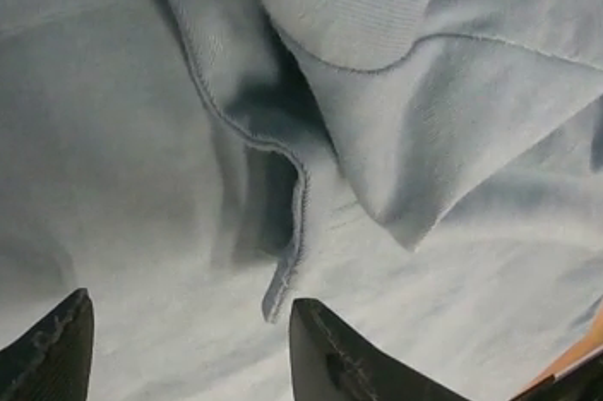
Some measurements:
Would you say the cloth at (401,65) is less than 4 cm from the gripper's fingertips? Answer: no
